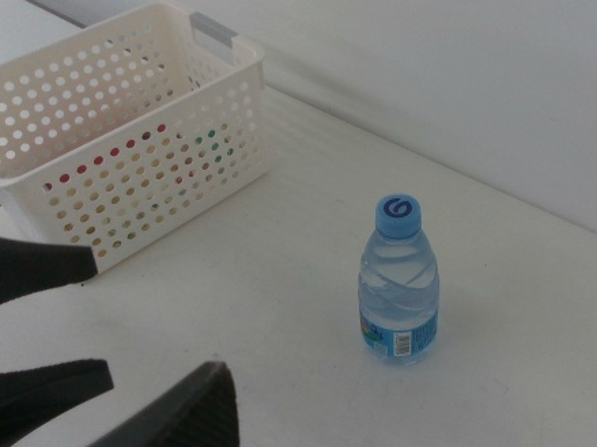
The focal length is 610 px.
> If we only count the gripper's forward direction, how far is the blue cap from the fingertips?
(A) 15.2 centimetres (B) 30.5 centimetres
(B) 30.5 centimetres
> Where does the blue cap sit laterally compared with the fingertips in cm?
left: 0.1 centimetres
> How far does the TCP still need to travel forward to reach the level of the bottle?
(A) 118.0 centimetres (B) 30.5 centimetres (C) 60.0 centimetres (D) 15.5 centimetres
(B) 30.5 centimetres
